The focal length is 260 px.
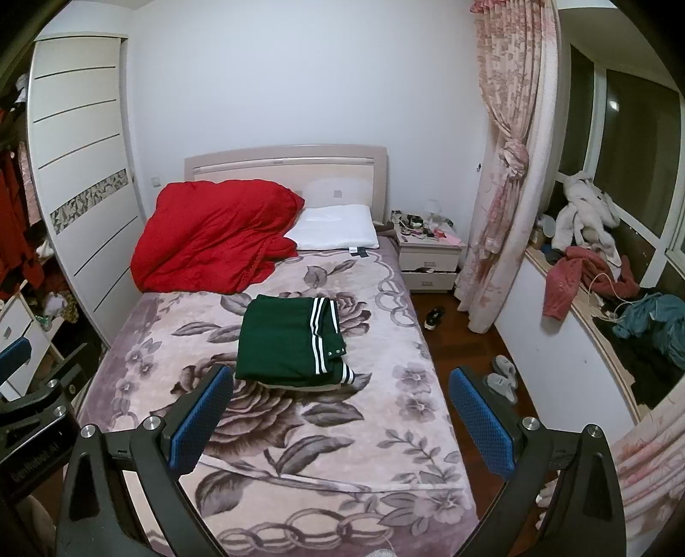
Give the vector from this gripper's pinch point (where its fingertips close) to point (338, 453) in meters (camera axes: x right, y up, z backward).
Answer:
(-0.016, -0.436, -0.523)

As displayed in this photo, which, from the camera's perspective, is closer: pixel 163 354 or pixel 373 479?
pixel 373 479

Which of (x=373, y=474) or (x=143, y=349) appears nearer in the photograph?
(x=373, y=474)

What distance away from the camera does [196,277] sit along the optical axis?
3.861 feet

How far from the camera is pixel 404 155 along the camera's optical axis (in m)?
1.694

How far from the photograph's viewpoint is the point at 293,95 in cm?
136.2

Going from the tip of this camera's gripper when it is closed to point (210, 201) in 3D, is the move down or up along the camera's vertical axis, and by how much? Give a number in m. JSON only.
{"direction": "up", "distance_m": 0.494}

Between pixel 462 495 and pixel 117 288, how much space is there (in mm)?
2130

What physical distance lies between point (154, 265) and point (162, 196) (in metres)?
0.415

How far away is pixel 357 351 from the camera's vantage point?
97.1cm

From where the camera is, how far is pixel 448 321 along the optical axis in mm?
1753

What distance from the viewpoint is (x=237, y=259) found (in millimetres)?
1230

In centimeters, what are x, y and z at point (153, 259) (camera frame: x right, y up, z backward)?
(-97.9, 15.4, -109.8)

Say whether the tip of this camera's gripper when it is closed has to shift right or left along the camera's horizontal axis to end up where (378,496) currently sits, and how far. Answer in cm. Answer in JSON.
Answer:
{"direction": "right", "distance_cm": 9.3}

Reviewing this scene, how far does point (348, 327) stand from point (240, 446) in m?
0.620

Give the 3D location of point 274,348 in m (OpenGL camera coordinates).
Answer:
(-0.209, -0.180, -0.772)

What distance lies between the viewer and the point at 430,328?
168.6 centimetres

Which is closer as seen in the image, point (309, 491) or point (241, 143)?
point (309, 491)

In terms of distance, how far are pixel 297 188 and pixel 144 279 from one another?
44.33 inches

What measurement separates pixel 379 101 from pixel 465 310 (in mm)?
1597

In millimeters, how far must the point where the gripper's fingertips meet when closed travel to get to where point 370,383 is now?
785

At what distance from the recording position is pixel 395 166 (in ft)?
5.700

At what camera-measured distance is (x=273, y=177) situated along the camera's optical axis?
5.307 feet

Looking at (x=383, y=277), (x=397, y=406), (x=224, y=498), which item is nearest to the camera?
(x=224, y=498)

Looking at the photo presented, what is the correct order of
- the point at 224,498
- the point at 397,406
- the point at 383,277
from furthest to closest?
the point at 383,277 → the point at 397,406 → the point at 224,498

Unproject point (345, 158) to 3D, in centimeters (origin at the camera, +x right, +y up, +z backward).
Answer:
(1.6, 87.2, -162.4)

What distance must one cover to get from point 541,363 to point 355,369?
112.2cm
